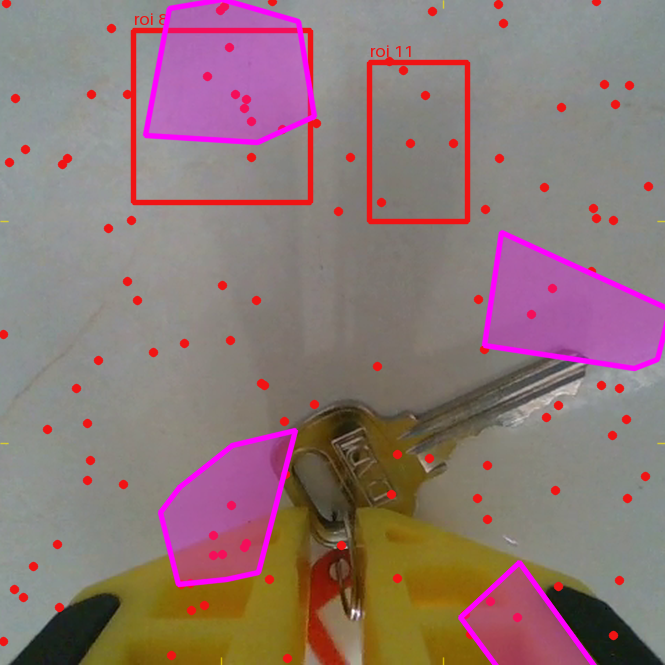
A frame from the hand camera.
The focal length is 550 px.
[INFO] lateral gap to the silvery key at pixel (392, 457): Right 1.0 centimetres.
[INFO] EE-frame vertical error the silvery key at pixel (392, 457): Up 1.4 centimetres.
